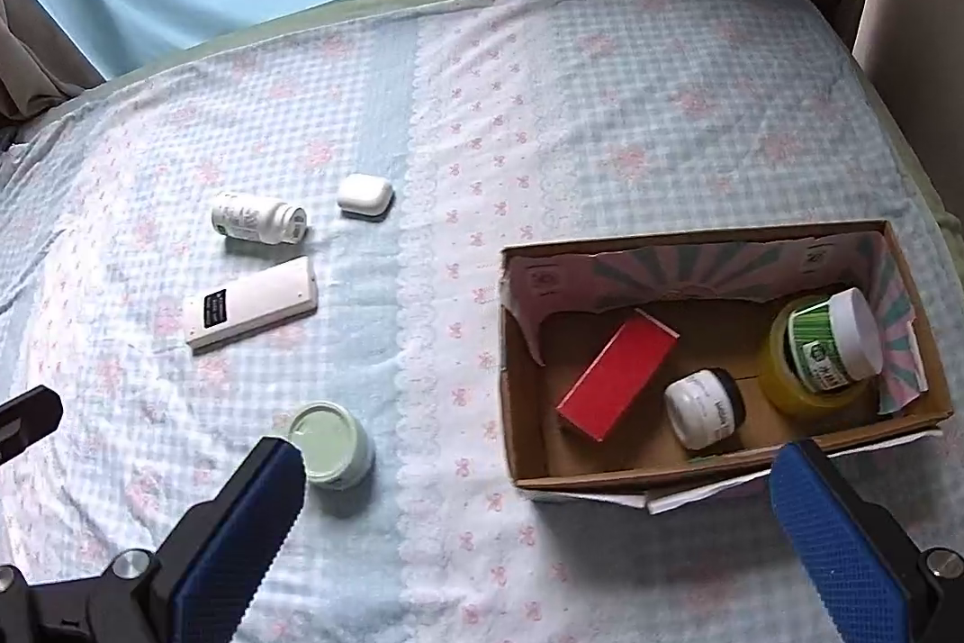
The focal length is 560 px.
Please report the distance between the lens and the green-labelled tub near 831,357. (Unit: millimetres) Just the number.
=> 352
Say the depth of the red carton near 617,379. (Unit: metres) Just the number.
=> 0.403
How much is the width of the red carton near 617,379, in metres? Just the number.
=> 0.044
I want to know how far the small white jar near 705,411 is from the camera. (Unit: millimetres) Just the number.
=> 373
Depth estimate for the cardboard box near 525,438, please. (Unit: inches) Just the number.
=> 14.5
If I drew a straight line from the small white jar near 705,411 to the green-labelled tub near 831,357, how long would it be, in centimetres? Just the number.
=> 10.0
